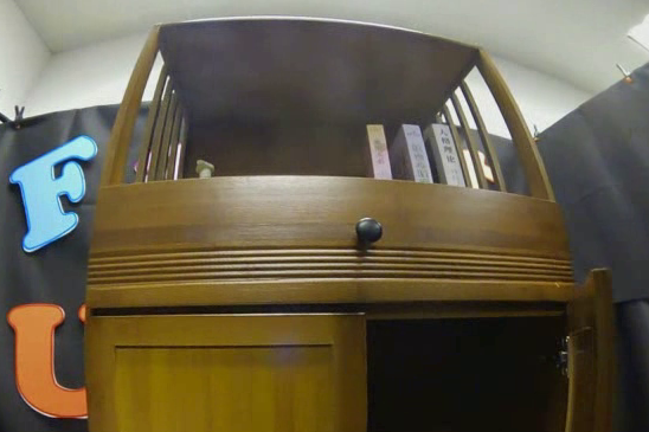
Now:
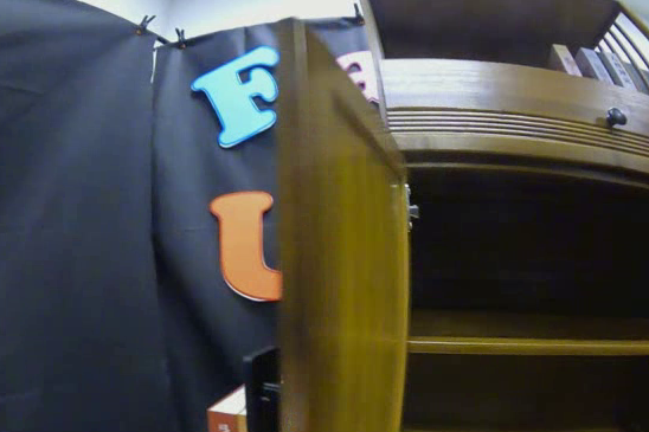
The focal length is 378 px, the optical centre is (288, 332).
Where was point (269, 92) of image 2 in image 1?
[76, 192]
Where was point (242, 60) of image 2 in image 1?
[60, 151]
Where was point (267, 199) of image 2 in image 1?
[59, 313]
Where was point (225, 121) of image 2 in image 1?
[32, 221]
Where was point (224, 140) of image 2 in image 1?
[27, 243]
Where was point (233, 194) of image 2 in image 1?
[29, 305]
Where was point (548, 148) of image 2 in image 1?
[261, 290]
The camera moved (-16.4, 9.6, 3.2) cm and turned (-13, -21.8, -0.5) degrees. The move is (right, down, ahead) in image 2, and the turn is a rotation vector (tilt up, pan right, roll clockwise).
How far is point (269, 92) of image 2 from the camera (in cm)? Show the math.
In image 1: (76, 192)
Lens distortion: too large to triangulate
Estimated depth ~ 72.9 cm
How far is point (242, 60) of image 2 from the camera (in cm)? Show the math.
In image 1: (60, 151)
Lens distortion: too large to triangulate
Estimated depth ~ 72.4 cm
